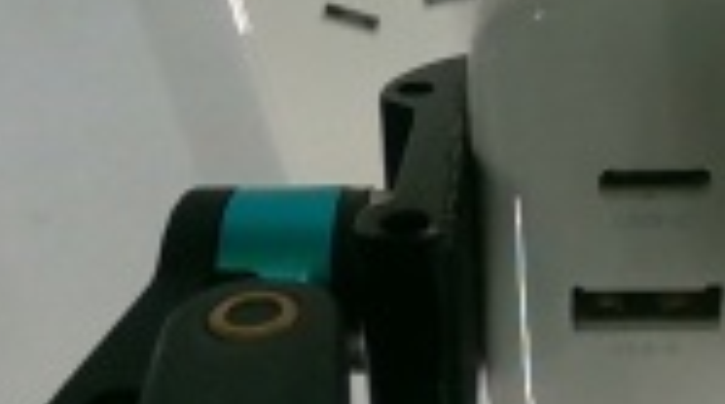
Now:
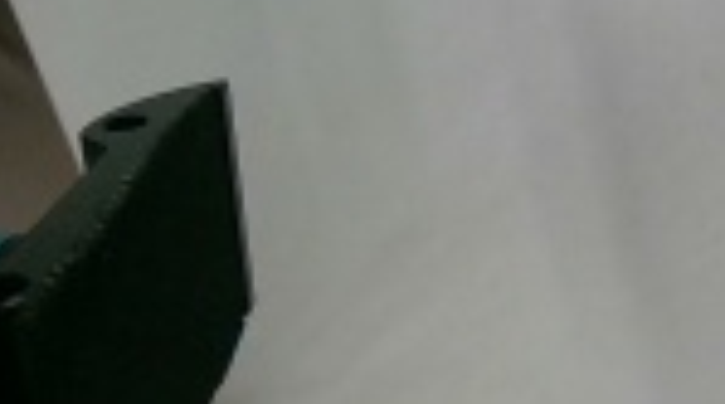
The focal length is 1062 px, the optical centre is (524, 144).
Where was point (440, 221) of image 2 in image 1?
out of view
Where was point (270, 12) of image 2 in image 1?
out of view
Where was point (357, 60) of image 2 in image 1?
hidden
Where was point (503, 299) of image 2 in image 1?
out of view
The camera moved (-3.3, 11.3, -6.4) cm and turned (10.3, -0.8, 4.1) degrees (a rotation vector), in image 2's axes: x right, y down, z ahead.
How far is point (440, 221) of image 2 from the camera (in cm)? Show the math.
Match in image 1: out of view, so can't triangulate
Depth ≈ 27.2 cm
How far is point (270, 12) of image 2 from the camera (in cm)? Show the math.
Match in image 1: out of view, so can't triangulate
Depth ≈ 25.6 cm
